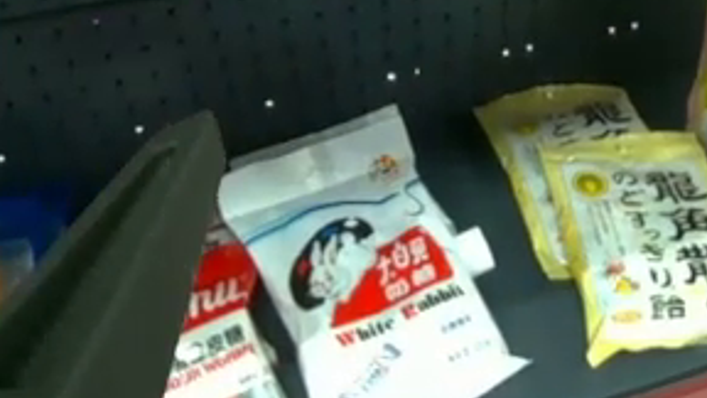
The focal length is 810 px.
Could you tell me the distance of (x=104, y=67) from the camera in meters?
0.570

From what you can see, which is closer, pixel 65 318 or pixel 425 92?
pixel 65 318

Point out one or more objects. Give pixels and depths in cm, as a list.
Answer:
- yellow bag (664,254): 52.4 cm
- white bag (381,303): 50.9 cm

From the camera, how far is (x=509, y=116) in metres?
0.641

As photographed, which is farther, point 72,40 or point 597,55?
point 597,55

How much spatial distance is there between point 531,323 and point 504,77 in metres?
0.220

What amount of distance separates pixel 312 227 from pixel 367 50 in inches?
5.87

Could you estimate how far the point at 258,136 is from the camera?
0.633 meters

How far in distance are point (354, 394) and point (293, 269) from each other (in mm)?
88

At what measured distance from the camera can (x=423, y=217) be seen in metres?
0.540

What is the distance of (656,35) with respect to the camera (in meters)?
0.659

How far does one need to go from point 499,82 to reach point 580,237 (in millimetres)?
170

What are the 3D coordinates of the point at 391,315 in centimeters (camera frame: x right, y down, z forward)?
(2.5, 7.3, 50.5)

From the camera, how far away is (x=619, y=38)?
0.650m

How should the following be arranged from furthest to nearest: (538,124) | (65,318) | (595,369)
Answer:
(538,124)
(595,369)
(65,318)

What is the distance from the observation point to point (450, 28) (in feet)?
1.993

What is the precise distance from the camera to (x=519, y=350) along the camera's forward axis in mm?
510

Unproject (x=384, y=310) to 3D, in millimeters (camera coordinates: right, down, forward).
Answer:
(21, 70, 507)
